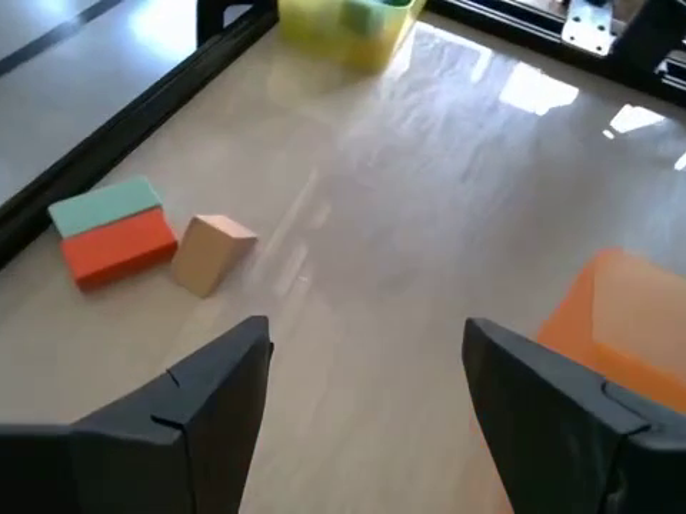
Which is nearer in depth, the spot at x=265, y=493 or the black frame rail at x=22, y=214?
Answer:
For the spot at x=265, y=493 versus the black frame rail at x=22, y=214, closer to the camera is the spot at x=265, y=493.
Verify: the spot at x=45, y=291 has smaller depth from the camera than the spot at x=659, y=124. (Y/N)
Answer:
Y
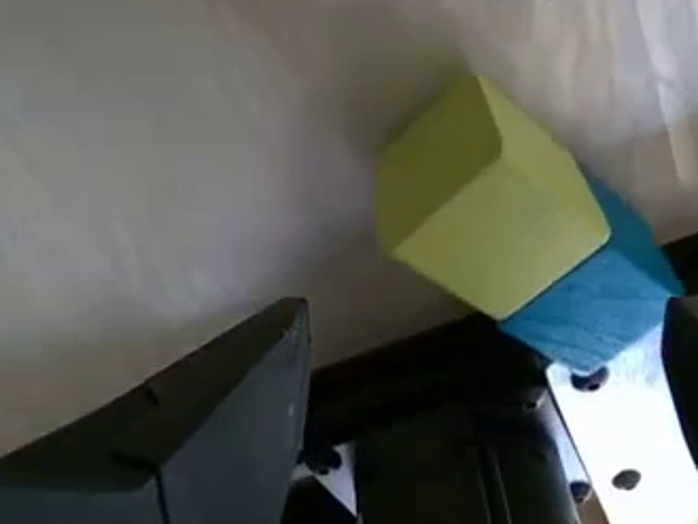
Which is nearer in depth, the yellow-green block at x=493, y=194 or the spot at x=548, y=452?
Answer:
For the yellow-green block at x=493, y=194 versus the spot at x=548, y=452, closer to the camera is the yellow-green block at x=493, y=194.
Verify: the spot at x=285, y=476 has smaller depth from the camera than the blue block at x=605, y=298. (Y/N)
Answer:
Y
